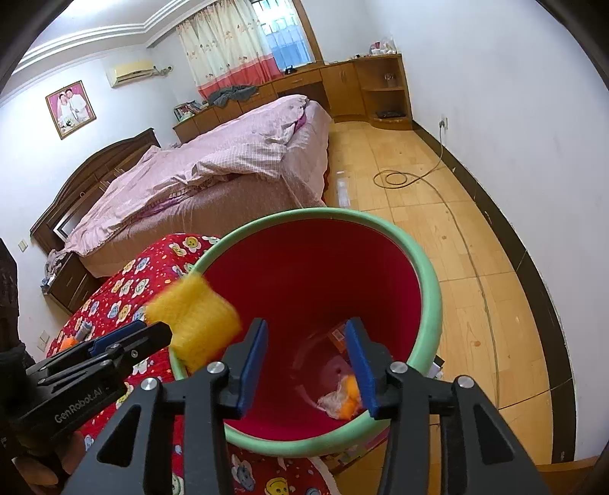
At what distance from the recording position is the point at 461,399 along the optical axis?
56mm

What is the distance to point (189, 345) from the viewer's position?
0.177 meters

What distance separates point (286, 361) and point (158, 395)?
0.321 m

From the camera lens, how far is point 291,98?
1.538 meters

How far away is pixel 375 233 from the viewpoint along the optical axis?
21.5cm

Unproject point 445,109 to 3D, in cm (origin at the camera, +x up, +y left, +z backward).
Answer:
(95.4, -86.2, -100.0)

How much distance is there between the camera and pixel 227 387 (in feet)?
0.237

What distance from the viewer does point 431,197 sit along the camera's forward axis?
1098 mm

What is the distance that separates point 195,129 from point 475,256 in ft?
11.951

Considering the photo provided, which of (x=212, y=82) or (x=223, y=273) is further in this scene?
(x=212, y=82)

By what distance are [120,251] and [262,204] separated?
994 mm

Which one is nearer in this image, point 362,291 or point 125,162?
point 362,291

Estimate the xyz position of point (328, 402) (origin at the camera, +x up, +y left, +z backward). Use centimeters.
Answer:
(-20.3, -3.4, -30.1)

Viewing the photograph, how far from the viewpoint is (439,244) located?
0.878m

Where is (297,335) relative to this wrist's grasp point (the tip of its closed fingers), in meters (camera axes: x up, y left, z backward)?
(-0.079, 0.014, -0.242)

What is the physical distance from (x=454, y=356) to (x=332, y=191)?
114.5 cm

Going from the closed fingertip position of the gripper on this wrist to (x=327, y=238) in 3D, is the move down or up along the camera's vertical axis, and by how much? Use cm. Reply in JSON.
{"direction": "up", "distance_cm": 6.6}

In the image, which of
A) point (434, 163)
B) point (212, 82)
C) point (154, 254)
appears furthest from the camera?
point (212, 82)

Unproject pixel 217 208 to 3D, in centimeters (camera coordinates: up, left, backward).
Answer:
(20.9, 32.4, -80.4)

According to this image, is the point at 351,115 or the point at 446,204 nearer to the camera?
the point at 446,204

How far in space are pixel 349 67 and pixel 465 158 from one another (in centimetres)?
186.0

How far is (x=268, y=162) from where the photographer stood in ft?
2.319

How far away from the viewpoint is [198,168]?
0.753 m

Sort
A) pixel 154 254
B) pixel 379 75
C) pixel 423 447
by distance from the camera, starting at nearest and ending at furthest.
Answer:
1. pixel 423 447
2. pixel 154 254
3. pixel 379 75

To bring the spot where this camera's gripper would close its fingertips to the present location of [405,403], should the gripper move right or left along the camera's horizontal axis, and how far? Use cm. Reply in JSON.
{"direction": "right", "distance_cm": 3.0}

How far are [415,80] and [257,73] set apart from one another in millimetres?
2154

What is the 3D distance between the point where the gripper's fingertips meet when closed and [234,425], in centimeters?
10.4
